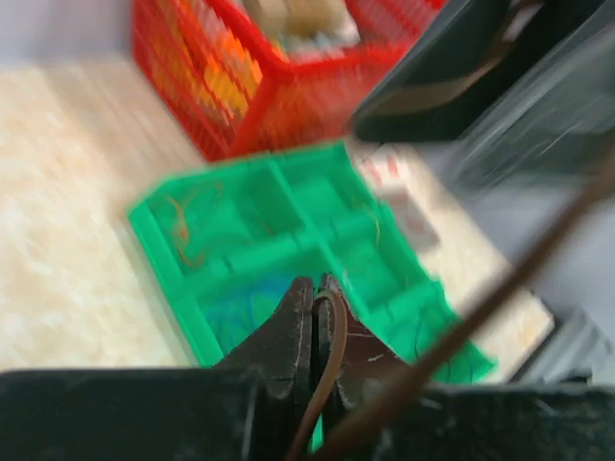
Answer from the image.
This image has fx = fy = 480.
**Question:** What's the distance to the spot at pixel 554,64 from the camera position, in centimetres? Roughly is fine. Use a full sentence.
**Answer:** Along the camera's viewing axis, the spot at pixel 554,64 is 12 centimetres out.

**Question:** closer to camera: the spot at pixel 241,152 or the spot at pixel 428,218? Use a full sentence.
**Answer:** In the comparison between the spot at pixel 241,152 and the spot at pixel 428,218, the closer to the camera is the spot at pixel 241,152.

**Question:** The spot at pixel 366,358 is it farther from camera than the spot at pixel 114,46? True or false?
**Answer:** false

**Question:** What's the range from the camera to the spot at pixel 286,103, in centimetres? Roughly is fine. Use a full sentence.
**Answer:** The range from the camera to the spot at pixel 286,103 is 53 centimetres.

